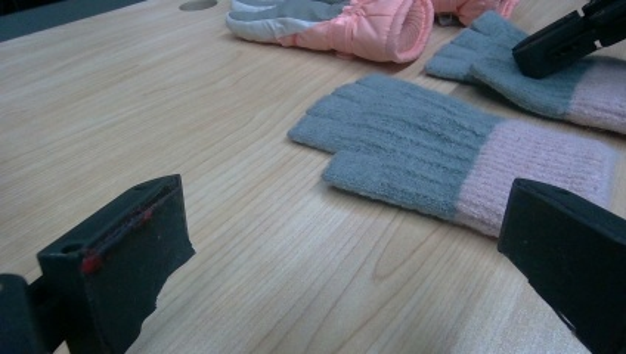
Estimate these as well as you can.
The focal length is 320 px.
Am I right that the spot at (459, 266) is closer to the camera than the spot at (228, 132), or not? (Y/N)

Y

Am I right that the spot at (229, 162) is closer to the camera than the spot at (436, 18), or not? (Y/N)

Y

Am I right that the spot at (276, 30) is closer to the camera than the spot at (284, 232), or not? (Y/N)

N

